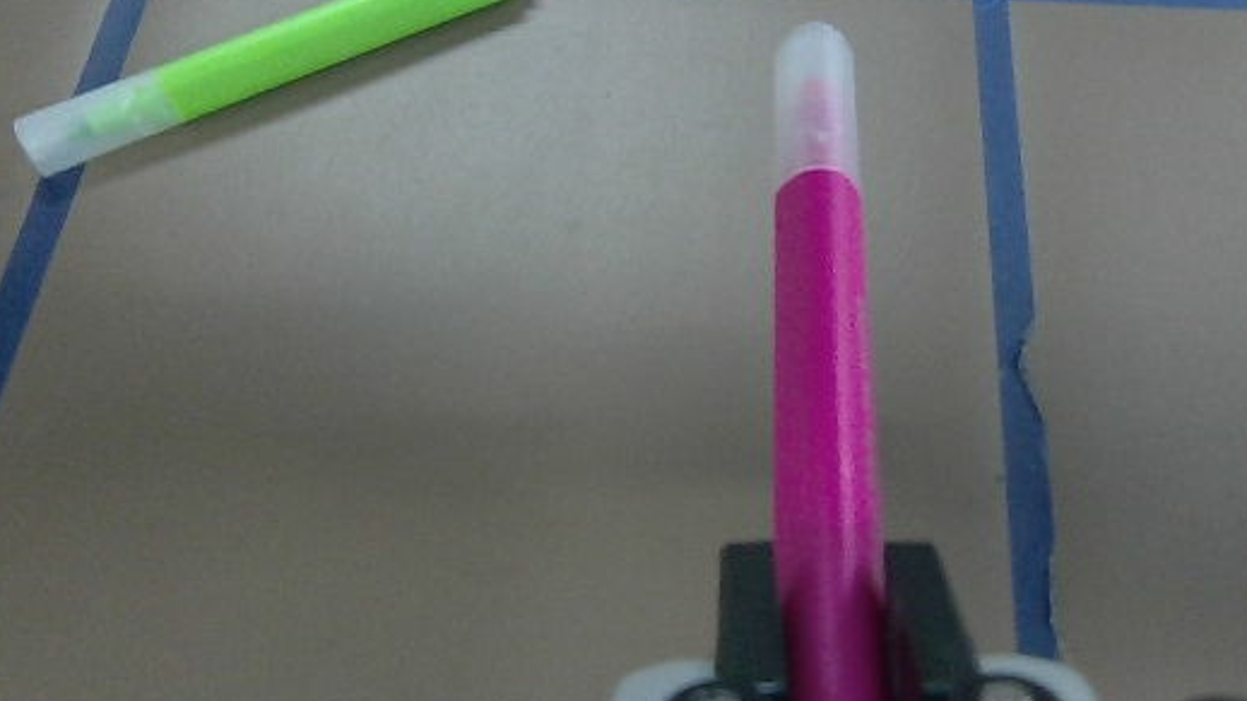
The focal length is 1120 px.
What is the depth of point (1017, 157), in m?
0.291
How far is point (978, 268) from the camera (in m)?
0.275
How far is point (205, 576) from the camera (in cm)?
23.8
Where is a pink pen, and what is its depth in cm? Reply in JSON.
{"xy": [829, 569], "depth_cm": 15.2}
